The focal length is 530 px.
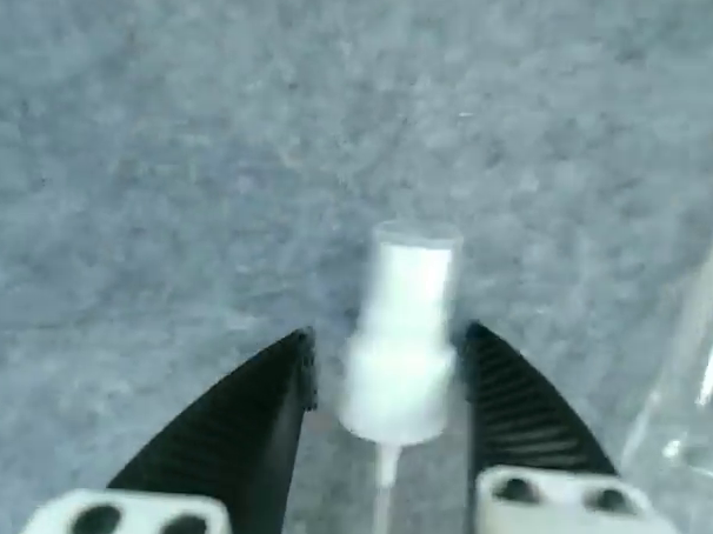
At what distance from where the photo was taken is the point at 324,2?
87 millimetres

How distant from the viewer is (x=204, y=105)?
0.094m

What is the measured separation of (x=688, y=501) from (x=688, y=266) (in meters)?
0.060

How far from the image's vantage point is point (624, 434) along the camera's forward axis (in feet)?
0.384

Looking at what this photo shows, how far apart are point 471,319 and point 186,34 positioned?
0.242ft

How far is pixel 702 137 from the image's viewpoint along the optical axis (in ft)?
0.304

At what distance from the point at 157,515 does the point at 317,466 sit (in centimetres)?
5.5

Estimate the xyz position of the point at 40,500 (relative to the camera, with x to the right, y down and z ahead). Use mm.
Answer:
(-78, 58, 132)

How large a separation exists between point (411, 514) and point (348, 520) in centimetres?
1.5

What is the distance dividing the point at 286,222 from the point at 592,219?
57 mm

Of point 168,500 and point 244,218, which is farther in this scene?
point 244,218

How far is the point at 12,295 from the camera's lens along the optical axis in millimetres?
110

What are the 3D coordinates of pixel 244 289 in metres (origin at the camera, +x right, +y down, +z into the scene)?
(-0.023, 0.005, 0.107)

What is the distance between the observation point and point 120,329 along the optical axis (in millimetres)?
112

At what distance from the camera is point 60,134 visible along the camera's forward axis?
97mm

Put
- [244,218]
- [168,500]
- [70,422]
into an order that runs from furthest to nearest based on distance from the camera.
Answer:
[70,422] > [244,218] > [168,500]

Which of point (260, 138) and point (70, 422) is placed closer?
point (260, 138)

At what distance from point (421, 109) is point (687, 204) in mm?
51

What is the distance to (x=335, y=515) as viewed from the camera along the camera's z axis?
0.129m

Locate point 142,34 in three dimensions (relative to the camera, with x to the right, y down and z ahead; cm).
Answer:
(-3.6, -3.9, 9.0)

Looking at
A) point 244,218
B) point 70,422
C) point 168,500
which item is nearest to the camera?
point 168,500

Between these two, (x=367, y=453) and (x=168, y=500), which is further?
(x=367, y=453)

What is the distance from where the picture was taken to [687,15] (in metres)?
0.086
